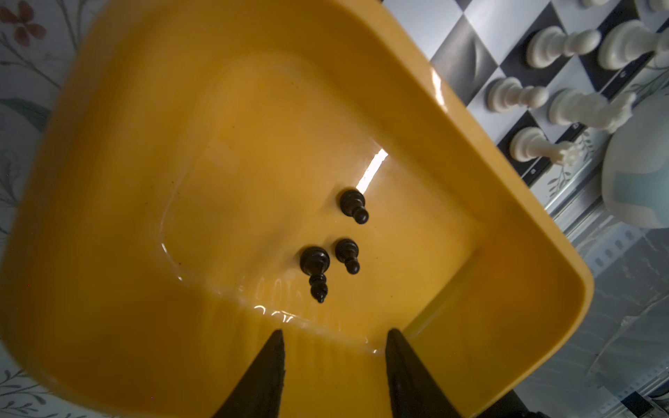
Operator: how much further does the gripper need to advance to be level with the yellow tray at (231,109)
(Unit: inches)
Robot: The yellow tray at (231,109) is 2.3 inches ahead.
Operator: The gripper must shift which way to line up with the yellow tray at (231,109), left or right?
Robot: Going by the photo, left.
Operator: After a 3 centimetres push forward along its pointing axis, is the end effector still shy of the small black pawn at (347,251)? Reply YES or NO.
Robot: YES
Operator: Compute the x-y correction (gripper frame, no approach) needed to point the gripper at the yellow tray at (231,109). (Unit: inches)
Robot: Move the gripper 1.9 inches to the left and 3.0 inches up.
